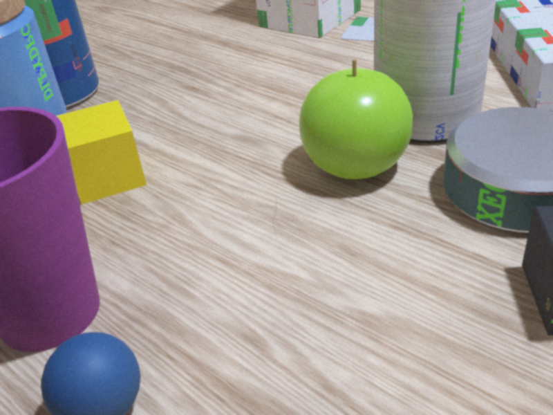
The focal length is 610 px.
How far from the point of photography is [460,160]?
335 millimetres

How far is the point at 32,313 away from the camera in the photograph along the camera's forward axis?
10.95 inches

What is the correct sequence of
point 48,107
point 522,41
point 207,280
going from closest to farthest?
point 207,280 → point 48,107 → point 522,41

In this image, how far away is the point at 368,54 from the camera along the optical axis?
0.53 m

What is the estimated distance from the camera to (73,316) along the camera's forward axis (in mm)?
294

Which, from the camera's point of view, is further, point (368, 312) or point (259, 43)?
point (259, 43)

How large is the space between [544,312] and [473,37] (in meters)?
0.17

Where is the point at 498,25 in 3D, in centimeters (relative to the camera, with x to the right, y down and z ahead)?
(17.9, -14.7, 49.5)

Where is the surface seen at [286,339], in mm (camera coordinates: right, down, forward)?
(5, 62, 290)

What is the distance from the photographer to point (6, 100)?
38.9 centimetres

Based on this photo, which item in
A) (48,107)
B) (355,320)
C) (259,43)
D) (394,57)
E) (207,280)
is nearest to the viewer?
(355,320)

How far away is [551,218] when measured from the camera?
281 millimetres

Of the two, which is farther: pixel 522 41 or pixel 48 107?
pixel 522 41

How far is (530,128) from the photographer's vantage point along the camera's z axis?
13.79 inches

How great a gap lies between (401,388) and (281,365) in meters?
0.05

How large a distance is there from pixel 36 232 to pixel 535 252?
0.739ft

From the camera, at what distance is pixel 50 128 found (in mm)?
277

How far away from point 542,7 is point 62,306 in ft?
1.37

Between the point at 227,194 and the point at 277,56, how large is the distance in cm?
20.4

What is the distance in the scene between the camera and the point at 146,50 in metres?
0.58

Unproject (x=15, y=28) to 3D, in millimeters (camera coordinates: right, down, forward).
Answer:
(-161, -110, 378)

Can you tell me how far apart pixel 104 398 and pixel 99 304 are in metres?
0.09

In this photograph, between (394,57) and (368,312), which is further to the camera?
(394,57)
